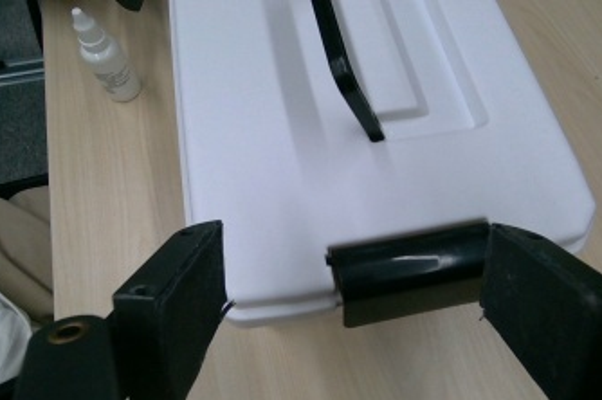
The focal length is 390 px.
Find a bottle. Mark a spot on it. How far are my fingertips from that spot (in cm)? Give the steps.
Where the fingertips would meet: pixel (345, 246), depth ≈ 11.2 cm
Bottle: pixel (105, 58), depth ≈ 30.9 cm
Ahead = object depth - fingertip depth = 30.9 - 11.2 = 19.7 cm
Right of the fingertips ≈ -17.5 cm
Down from the fingertips ≈ -13.5 cm
Total distance = √(ahead² + right² + down²) = √(19.7² + (-17.5)² + (-13.5)²) = 29.6 cm
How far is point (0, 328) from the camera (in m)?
0.344
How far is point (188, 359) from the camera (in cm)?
7.8
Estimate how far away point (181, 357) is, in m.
0.074
